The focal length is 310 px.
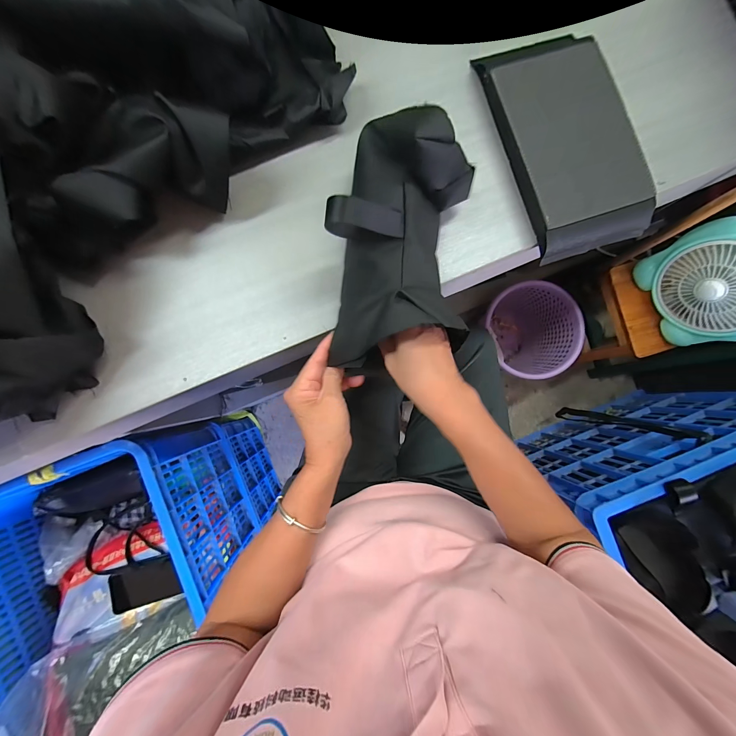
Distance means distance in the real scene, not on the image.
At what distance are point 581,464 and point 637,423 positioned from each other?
0.226 meters

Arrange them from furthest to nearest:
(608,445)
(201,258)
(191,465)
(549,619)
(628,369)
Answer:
(628,369) → (608,445) → (191,465) → (201,258) → (549,619)

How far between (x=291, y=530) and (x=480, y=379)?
0.353 m

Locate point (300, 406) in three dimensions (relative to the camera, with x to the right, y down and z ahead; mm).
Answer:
(-73, 42, 337)

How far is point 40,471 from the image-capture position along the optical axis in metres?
0.478

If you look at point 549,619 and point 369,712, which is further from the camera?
point 549,619

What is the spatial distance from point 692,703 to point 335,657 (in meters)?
0.200

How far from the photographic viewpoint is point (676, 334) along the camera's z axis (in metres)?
0.694

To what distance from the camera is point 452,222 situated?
412 mm

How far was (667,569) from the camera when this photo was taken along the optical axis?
510mm

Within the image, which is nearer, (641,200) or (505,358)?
(641,200)

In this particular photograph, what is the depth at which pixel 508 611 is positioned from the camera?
0.736 feet

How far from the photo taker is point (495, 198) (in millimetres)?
417

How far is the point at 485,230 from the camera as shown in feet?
1.351

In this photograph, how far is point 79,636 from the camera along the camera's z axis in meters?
0.591

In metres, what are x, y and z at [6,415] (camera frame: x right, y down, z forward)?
(-0.367, 0.048, 0.315)

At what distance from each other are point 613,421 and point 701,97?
2.378ft

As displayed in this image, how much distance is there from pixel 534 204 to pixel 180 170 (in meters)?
0.411

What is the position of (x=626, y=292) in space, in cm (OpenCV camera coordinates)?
(61.3, -18.0, 73.7)

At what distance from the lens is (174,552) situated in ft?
1.630

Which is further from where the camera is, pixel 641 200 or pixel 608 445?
pixel 608 445

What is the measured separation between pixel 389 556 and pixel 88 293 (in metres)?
0.466

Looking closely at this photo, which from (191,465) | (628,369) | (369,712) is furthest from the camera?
(628,369)
